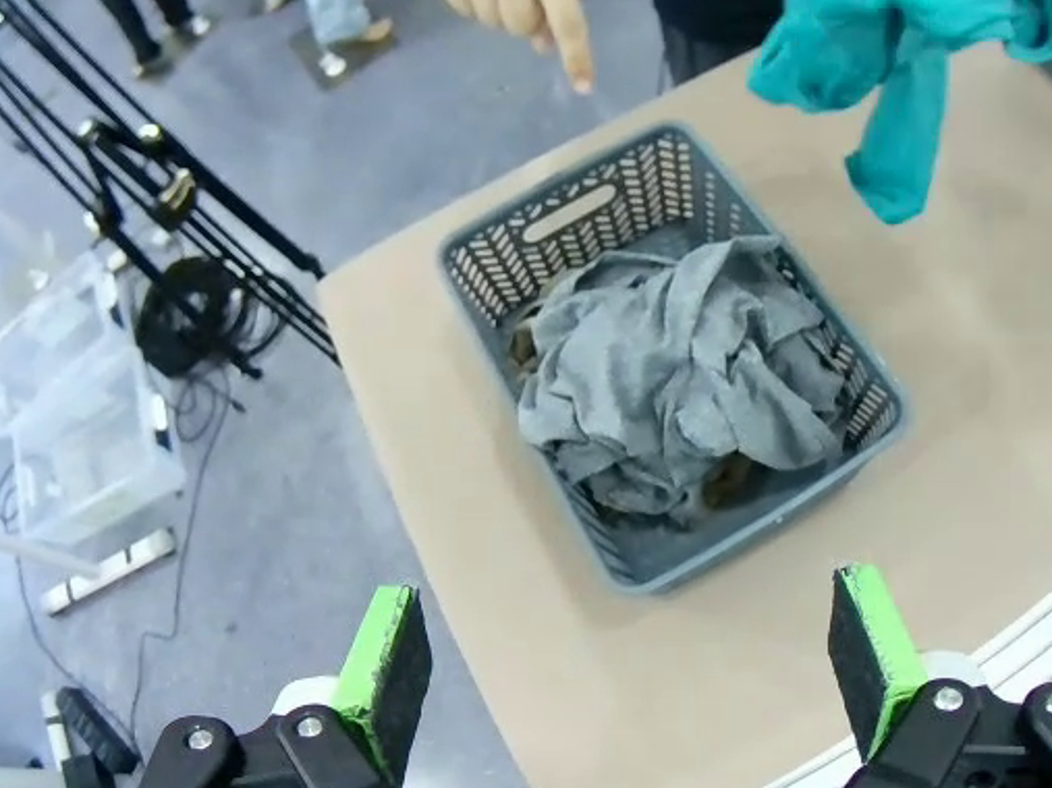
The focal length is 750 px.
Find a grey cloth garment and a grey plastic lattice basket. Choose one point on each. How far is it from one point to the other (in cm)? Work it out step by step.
Grey cloth garment: at (685, 361), depth ≈ 45.2 cm
Grey plastic lattice basket: at (658, 193), depth ≈ 63.1 cm
Difference in the image plane ≈ 13.9 cm
Depth difference = 63.1 - 45.2 = 17.9 cm
Total distance = sqrt(difference in the image plane^2 + depth difference^2) = sqrt(13.9^2 + 17.9^2) = 22.7 cm
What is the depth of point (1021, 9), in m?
0.300
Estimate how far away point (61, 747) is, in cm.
131.3
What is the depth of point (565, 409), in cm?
47.5
